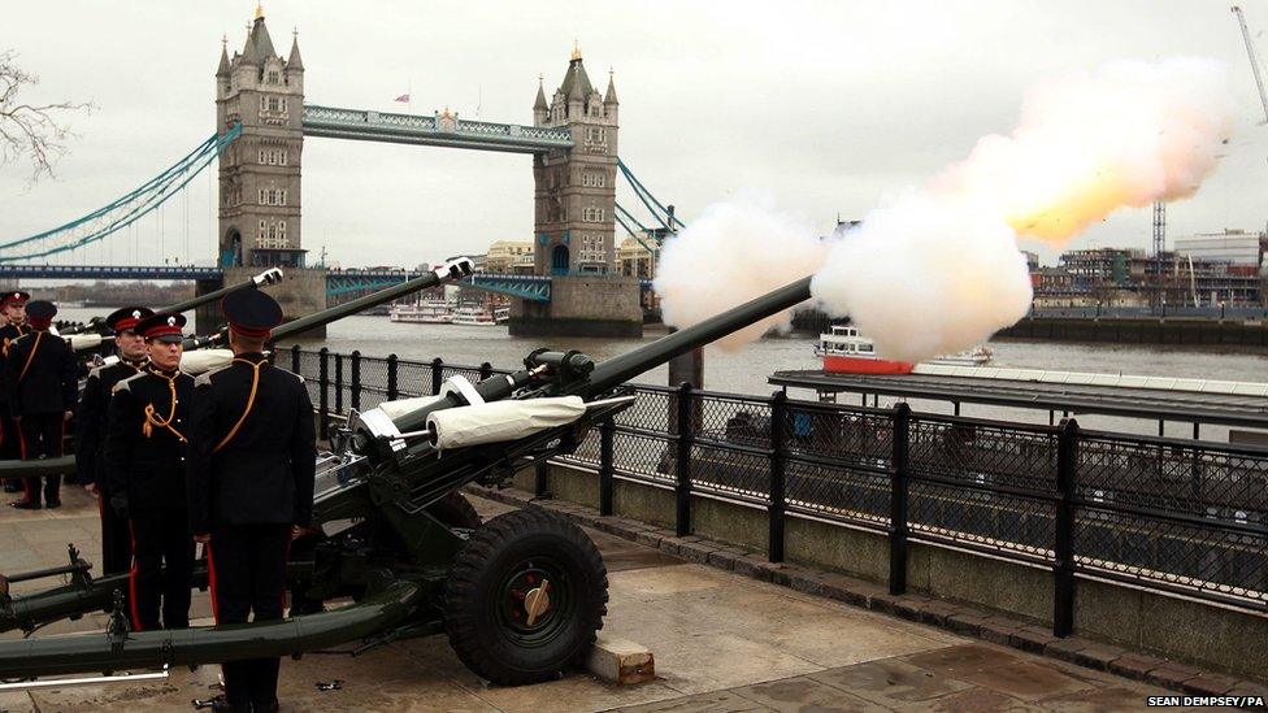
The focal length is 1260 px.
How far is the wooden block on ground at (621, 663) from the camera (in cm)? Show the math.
Edge pixels: (587, 657), (656, 675)
Real size: about 36.4 cm
Size in the image = sqrt((656 - 587)^2 + (675 - 657)^2) = 71 px
Depth = focal length * real size / size in the image = 1260 * 36.4 / 71 = 646.0 cm
